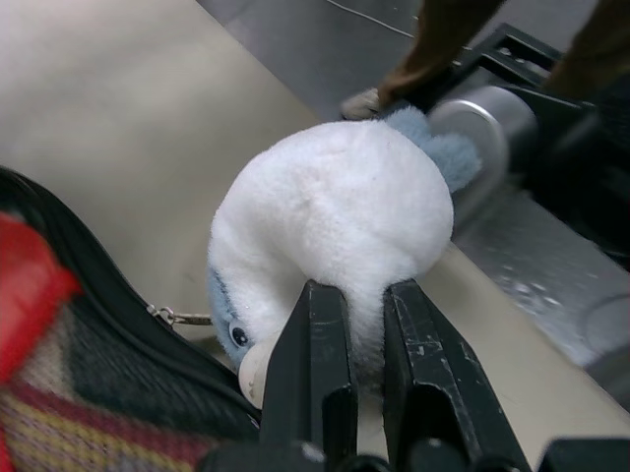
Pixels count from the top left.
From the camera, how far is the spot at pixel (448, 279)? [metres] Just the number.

0.162

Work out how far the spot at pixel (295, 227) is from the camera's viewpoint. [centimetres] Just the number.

8.8

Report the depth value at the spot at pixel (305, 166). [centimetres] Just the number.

8.9

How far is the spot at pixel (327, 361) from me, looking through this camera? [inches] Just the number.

2.5

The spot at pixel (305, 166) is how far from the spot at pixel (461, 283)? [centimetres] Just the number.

10.1

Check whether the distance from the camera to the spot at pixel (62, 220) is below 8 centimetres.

nope

